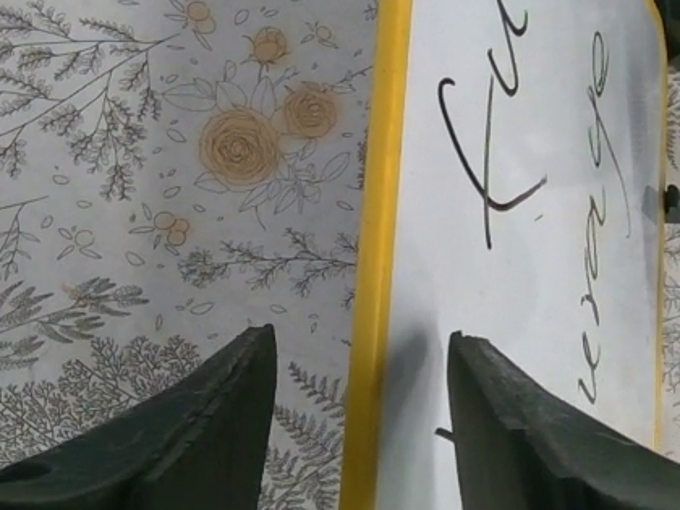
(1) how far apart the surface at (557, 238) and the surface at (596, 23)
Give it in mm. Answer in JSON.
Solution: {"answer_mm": 99}
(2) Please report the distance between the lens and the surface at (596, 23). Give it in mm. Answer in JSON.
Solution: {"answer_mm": 270}
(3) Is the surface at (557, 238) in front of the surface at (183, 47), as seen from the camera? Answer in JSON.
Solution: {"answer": true}
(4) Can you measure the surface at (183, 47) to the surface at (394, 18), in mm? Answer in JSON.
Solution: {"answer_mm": 218}
